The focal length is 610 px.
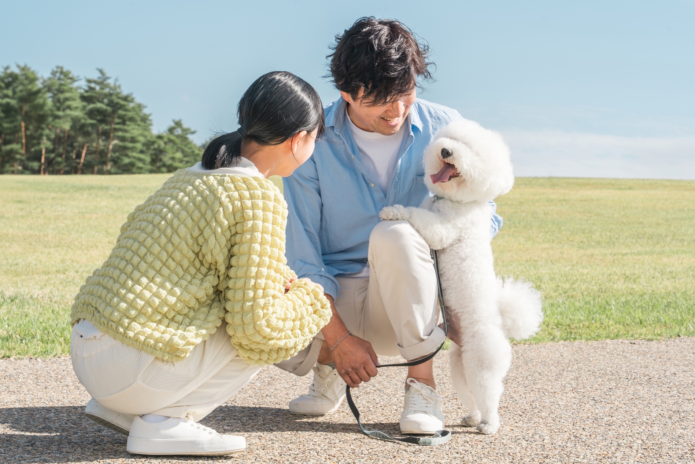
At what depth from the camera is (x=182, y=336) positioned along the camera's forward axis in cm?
207

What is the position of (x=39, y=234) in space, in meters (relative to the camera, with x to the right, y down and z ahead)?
(-5.90, 0.05, 11.68)

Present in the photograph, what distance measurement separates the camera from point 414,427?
2502 mm

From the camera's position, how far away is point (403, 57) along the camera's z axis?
9.28 feet

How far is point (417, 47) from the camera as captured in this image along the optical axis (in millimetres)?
2929

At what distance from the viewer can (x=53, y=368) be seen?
3.57 metres

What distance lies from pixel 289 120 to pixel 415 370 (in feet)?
3.99

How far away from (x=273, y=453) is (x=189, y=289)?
0.73 meters

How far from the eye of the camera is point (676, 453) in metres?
2.42

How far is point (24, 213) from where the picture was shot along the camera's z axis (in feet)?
48.7

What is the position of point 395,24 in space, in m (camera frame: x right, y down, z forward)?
(0.24, -1.01, 2.98)

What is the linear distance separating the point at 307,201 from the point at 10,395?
1764mm

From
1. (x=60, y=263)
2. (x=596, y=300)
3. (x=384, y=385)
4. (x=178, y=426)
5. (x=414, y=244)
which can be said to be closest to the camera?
(x=178, y=426)

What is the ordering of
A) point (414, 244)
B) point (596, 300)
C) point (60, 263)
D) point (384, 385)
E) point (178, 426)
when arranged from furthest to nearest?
point (60, 263) → point (596, 300) → point (384, 385) → point (414, 244) → point (178, 426)

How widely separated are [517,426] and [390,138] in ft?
4.99

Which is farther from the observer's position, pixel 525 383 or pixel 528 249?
pixel 528 249

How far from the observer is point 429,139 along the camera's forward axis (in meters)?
3.15

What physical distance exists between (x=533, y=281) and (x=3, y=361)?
595 cm

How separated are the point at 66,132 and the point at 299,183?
160 ft

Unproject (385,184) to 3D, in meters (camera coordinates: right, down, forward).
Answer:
(0.20, -0.24, 3.15)

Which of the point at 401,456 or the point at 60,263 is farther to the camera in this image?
the point at 60,263

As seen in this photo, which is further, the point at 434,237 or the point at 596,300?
the point at 596,300

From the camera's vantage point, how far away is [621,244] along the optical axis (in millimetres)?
12606
